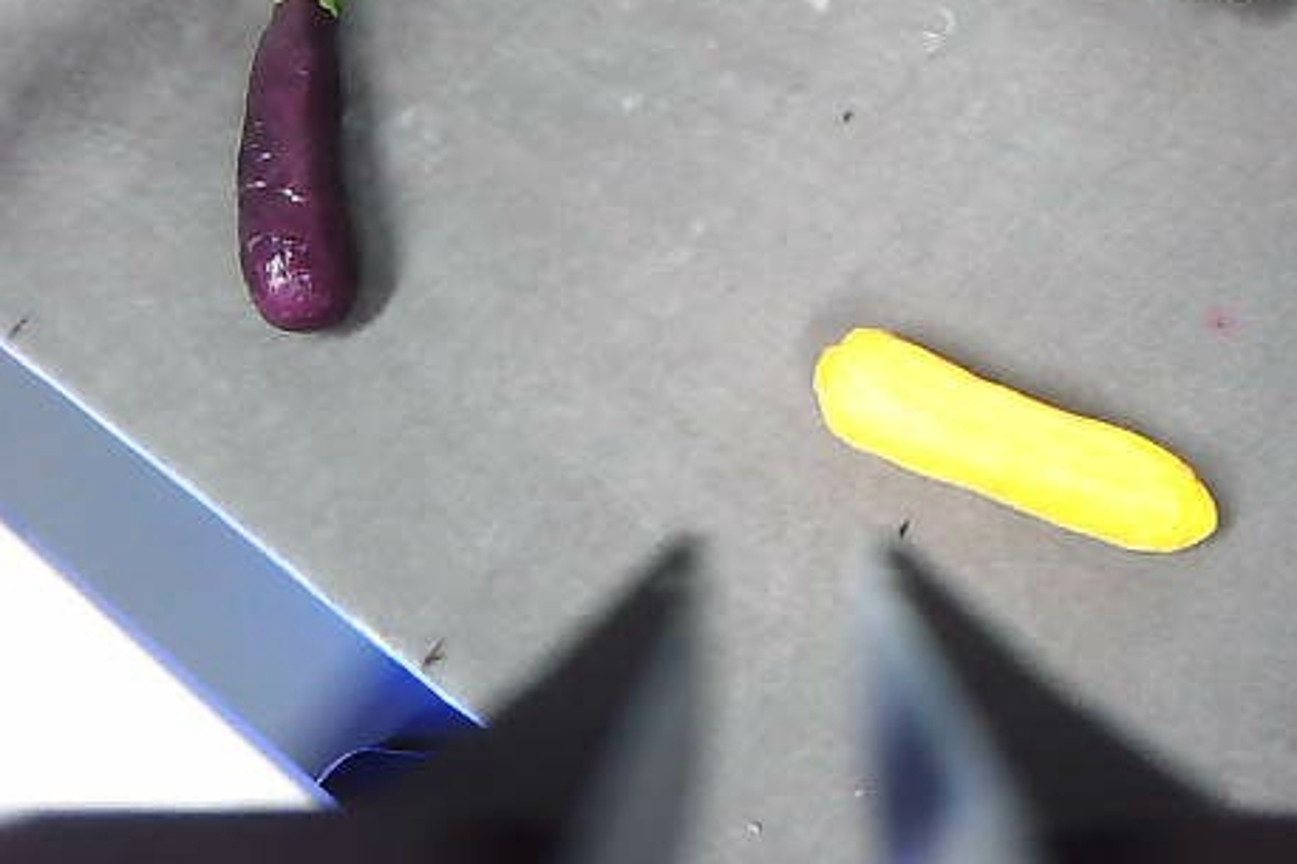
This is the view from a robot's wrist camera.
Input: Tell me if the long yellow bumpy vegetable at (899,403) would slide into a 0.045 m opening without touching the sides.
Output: yes
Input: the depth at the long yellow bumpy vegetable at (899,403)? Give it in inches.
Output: about 16.0 in
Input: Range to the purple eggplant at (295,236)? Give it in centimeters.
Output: about 45.4 cm
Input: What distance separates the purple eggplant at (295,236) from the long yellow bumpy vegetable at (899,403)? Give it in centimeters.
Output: about 22.2 cm
